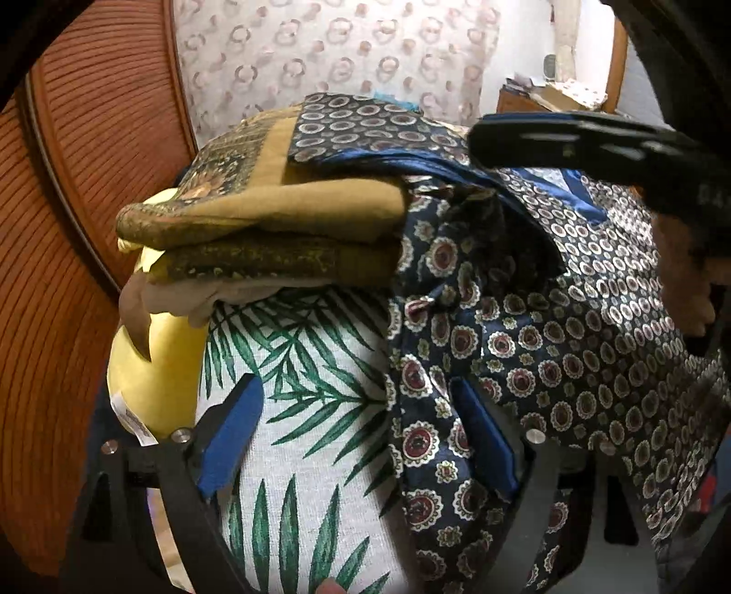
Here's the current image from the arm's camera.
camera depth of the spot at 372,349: 0.132 m
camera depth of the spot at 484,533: 0.065 m
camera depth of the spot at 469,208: 0.106 m
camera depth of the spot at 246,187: 0.141 m
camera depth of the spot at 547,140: 0.075 m
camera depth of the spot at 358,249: 0.126 m
